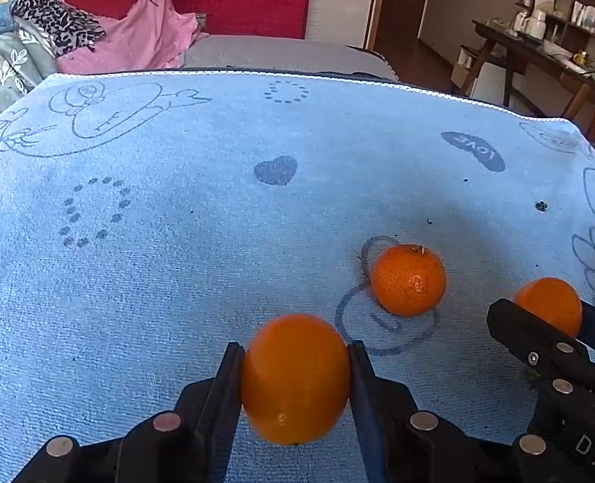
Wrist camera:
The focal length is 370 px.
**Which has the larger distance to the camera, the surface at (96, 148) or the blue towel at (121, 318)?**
the surface at (96, 148)

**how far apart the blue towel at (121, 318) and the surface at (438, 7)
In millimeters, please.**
5222 mm

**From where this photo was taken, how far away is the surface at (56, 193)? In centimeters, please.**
21.9 cm

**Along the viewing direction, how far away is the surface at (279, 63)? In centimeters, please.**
153.8 cm

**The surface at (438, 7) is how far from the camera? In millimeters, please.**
3858 mm

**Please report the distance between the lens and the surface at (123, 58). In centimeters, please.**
105.7 cm

